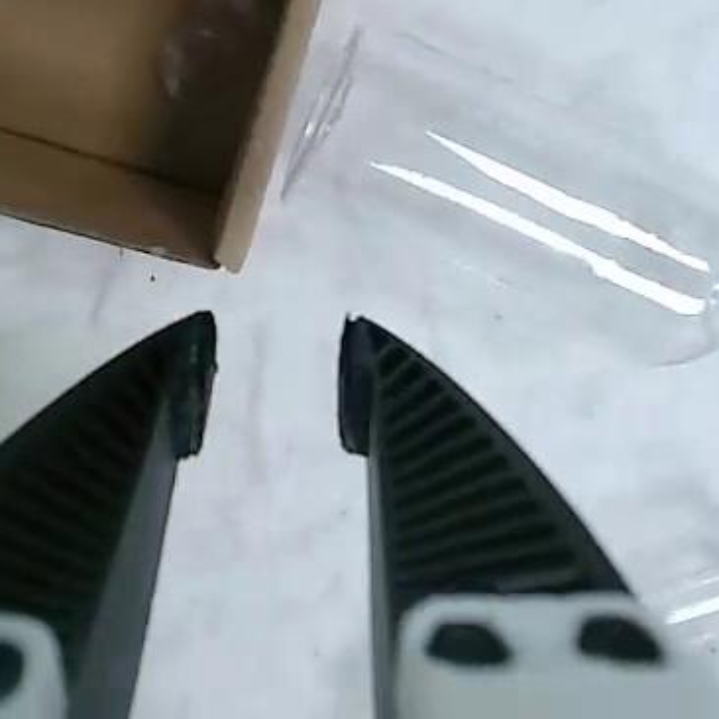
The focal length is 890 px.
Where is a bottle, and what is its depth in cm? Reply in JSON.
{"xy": [474, 187], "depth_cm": 20.4}
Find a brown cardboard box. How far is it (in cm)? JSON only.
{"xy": [24, 109], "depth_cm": 20.4}
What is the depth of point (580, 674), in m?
0.072
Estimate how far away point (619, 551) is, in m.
0.230
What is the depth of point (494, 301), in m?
0.212
